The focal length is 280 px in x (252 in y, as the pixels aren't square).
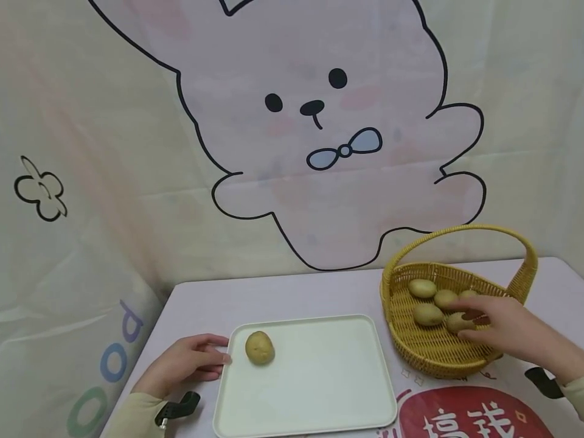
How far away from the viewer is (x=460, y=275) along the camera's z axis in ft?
1.938

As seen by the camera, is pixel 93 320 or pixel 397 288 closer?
pixel 93 320

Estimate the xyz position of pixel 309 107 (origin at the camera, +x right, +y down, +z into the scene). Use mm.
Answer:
(34, -236, 543)

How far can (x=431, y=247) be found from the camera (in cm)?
69.8

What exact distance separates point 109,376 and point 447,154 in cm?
81.8

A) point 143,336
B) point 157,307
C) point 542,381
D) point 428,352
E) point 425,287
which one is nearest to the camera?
point 542,381

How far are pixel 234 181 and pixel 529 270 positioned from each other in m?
0.587

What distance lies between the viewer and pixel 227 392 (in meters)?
0.514

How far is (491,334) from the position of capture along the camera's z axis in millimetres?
386

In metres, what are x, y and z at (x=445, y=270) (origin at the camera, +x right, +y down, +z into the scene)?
(0.347, 0.128, 0.611)

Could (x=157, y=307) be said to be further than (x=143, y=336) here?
Yes

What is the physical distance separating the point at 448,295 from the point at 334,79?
1.734 ft

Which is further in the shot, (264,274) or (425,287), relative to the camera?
(264,274)

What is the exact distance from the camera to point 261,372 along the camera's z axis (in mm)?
535

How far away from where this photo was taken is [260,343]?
551 mm

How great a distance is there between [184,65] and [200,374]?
62.3 centimetres

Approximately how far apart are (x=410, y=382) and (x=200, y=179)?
1.968ft

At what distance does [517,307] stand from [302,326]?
390mm

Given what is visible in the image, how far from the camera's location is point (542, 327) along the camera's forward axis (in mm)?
345

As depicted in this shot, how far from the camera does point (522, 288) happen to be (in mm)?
474

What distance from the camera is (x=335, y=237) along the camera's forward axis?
698 millimetres

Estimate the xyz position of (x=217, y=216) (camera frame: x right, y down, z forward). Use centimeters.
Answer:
(-17.3, -0.5, 68.3)

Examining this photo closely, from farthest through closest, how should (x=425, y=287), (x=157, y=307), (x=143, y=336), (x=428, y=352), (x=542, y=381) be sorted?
(x=157, y=307), (x=143, y=336), (x=425, y=287), (x=428, y=352), (x=542, y=381)
